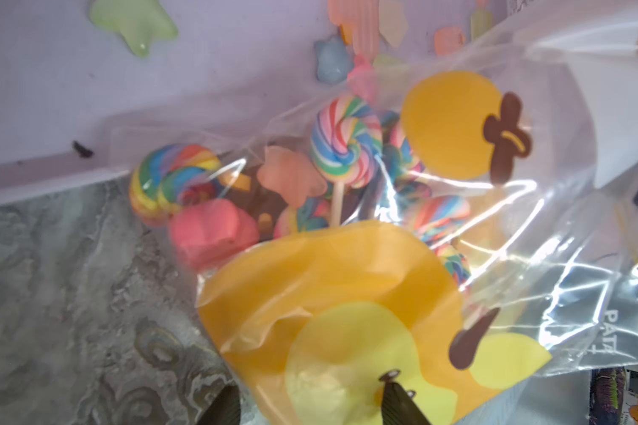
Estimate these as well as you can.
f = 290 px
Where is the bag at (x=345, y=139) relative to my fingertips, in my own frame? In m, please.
0.009 right, 0.075 up, 0.017 forward
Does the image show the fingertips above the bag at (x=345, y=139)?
no
